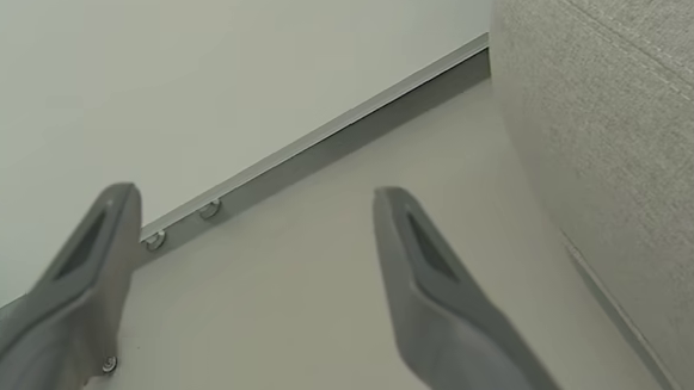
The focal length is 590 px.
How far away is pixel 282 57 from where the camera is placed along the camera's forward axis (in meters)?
0.67

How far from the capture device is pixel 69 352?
0.08 metres

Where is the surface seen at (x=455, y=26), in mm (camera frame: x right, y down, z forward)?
(124, -195, 698)

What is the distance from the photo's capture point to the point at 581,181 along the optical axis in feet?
1.10

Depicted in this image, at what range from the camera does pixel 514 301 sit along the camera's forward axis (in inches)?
23.13

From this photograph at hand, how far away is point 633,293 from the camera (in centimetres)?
34.3

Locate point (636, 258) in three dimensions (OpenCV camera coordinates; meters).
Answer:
(0.136, 0.030, 0.311)

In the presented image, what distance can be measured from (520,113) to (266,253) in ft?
1.49

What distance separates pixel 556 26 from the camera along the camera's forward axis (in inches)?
12.72

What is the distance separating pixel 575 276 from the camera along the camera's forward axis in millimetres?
578

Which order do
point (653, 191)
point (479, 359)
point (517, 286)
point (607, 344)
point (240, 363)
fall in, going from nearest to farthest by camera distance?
point (479, 359) → point (653, 191) → point (607, 344) → point (517, 286) → point (240, 363)

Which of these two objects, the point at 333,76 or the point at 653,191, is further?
the point at 333,76

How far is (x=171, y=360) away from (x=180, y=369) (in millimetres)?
23

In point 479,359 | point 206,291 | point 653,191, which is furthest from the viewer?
point 206,291

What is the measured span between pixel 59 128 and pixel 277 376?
0.39 meters

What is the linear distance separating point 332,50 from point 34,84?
1.135 ft

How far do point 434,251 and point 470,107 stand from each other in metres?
0.69

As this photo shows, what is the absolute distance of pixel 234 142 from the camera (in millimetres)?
732

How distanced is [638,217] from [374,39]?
448 mm

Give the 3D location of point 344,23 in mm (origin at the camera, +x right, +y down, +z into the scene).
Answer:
(-2, -193, 659)

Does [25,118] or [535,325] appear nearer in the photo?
[535,325]

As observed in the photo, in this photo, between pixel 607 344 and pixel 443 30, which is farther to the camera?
pixel 443 30

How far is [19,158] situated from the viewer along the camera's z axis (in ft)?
2.19
